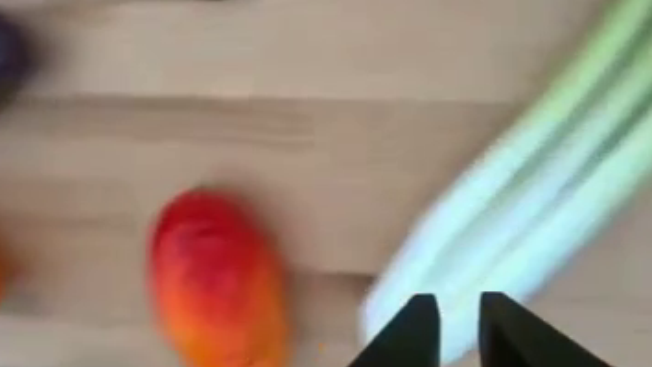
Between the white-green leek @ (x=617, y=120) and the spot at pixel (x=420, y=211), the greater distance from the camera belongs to the spot at pixel (x=420, y=211).
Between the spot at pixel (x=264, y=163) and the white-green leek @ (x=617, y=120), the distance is 167 mm.
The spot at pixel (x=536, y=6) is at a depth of 247 mm.
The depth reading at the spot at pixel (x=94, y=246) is 350 mm.
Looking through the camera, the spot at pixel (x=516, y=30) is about 253 mm away.
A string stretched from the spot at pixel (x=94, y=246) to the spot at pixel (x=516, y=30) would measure 253 mm.
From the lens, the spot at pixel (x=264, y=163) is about 306 mm away.
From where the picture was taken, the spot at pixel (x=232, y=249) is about 289 mm away.
